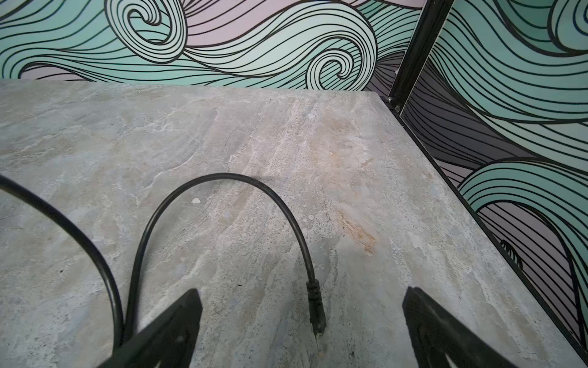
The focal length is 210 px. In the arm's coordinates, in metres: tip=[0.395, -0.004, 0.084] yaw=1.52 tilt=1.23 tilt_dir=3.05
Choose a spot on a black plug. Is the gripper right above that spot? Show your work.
Black plug: at (315, 294)
Spot straight below the gripper: (287, 335)
Gap right in the picture ≈ 0.018 m
Gap up in the picture ≈ 0.020 m
Picture right, in the arm's axes = (cos(yaw), sin(yaw)) = (cos(1.52), sin(1.52)) = (0.051, 0.999)
Picture up, in the arm's axes = (-sin(yaw), cos(yaw)) = (-0.999, 0.051)
Move = gap right × picture right + gap up × picture up = 0.018 × (0.051, 0.999) + 0.020 × (-0.999, 0.051) = (-0.019, 0.019) m
New position = tip + move = (0.395, -0.004) + (-0.019, 0.019) = (0.376, 0.015) m
Distance to move = √((-0.019)² + 0.019²) = 0.027 m
Lined up (within 0.02 m)? 0.027 ≥ 0.02, so no
